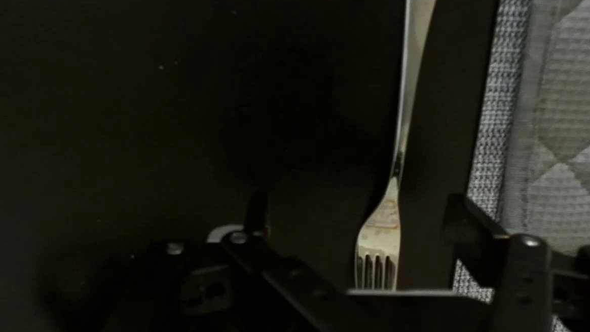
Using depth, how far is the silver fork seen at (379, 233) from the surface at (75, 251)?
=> 153 millimeters
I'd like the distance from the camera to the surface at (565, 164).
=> 177 millimeters
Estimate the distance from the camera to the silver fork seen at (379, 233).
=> 187 millimeters
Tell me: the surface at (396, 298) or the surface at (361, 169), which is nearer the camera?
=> the surface at (396, 298)
